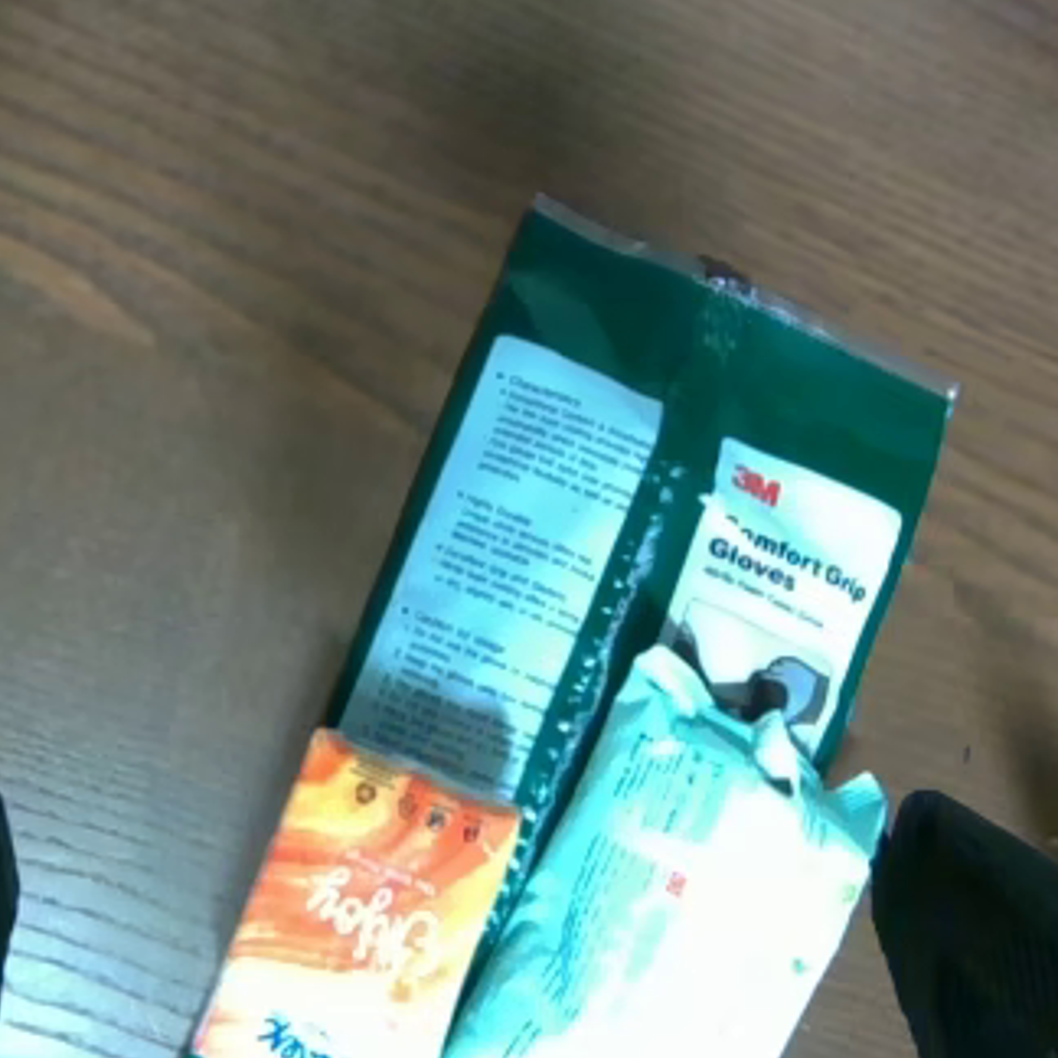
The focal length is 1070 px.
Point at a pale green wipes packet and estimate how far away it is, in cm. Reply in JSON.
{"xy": [697, 886], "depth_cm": 24.8}
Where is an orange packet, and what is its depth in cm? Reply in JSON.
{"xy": [390, 847], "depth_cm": 23.4}
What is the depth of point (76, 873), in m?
0.26
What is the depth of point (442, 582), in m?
0.28
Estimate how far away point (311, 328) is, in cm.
29.1
